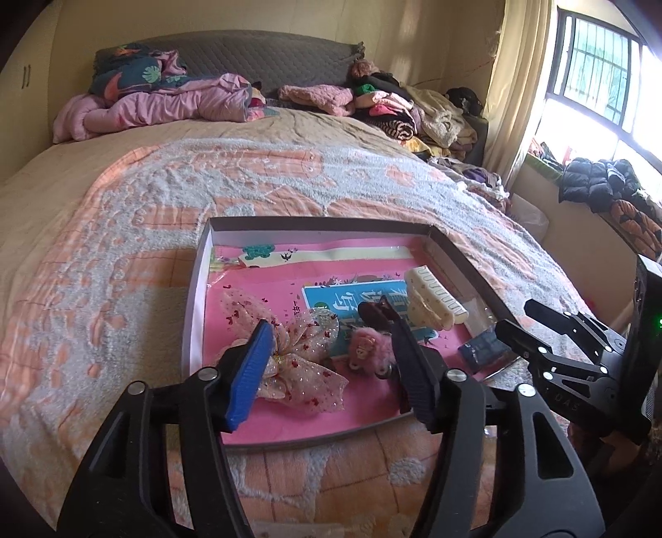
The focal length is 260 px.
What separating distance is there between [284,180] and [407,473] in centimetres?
46.2

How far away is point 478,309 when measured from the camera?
0.816 ft

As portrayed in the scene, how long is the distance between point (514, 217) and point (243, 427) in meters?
1.802

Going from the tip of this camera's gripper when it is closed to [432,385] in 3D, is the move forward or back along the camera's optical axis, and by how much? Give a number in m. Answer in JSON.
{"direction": "back", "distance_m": 0.060}

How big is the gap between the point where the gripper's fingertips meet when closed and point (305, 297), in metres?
0.113

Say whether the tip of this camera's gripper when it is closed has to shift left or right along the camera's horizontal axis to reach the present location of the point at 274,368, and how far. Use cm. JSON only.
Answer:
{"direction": "left", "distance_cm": 3.5}

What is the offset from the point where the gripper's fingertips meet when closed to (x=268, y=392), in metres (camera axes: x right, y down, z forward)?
(-0.037, 0.043, 0.007)

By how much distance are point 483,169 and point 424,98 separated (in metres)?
0.697

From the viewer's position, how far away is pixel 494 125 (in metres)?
1.368

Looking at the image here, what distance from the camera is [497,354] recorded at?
185 millimetres

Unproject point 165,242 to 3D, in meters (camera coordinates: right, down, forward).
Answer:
(-0.198, -0.025, 0.259)

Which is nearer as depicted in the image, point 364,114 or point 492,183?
point 492,183

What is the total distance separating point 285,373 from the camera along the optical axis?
0.149 m

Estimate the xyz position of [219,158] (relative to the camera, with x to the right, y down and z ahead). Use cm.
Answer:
(-24.3, -23.0, 48.9)

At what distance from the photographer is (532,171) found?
50.17 inches

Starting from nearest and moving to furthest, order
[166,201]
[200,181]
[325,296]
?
[325,296] → [166,201] → [200,181]

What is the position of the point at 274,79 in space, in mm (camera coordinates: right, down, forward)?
(-396, -1320, 1451)

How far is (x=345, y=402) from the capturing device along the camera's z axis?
16.5 centimetres

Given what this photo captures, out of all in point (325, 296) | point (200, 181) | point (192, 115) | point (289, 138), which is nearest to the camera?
point (325, 296)

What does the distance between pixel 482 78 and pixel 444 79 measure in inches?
20.38

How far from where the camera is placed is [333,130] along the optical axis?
3.178ft

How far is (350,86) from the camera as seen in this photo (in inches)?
61.79

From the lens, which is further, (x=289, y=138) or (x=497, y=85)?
(x=497, y=85)

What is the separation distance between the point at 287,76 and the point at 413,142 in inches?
40.20

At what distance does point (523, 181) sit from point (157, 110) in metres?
2.216

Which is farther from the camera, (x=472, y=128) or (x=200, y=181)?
(x=472, y=128)

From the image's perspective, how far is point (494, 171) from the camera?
4.781 feet
